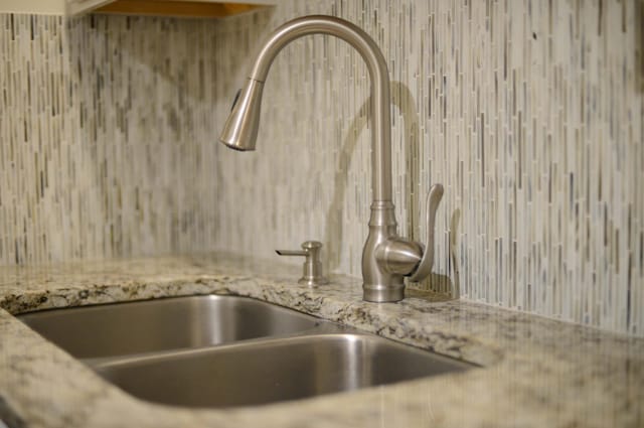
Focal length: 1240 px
Do you know how wide the faucet neck is (feet)?
Answer: 0.6 ft
Do you know how wide the stainless steel faucet located at [382, 219] is (feet)?
Answer: 0.7 ft
How much does the faucet neck measure along its longest side (feet)?
Answer: 0.9 ft
Which measures more along its longest side: the faucet handle lever located at [430, 234] or the faucet spray head?
Answer: The faucet handle lever
